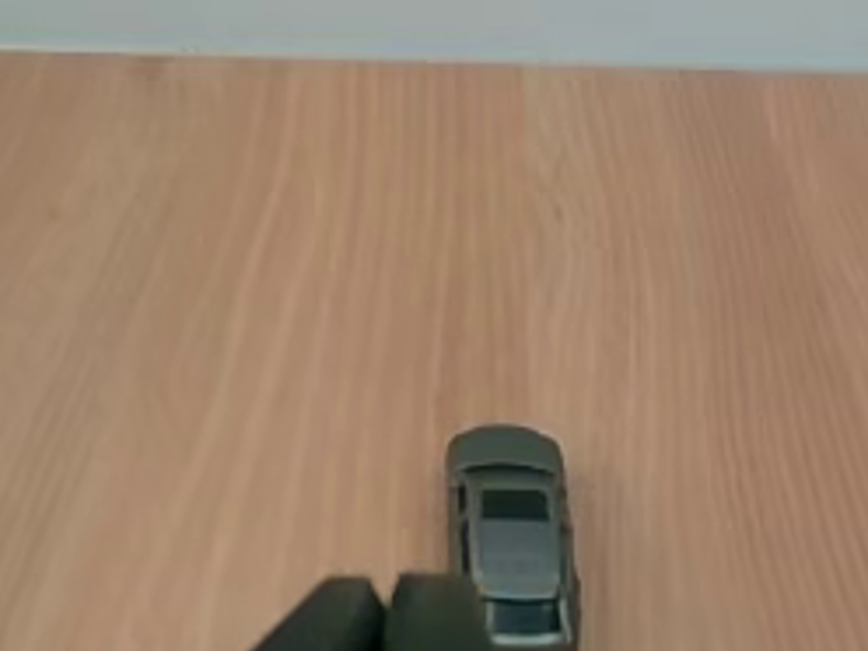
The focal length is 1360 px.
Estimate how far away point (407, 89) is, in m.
0.469
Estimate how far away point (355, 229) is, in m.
0.399
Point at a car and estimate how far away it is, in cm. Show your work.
Position in the image: (512, 544)
Edge pixels: (449, 565), (571, 549)
Span in the image = sqrt((571 - 449)^2 + (565 - 549)^2) = 123 px
Real span ≈ 2.5 cm
Depth = focal length * real span / span in the image = 1360 * 2.5 / 123 = 27.6 cm
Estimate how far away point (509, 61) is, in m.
0.489
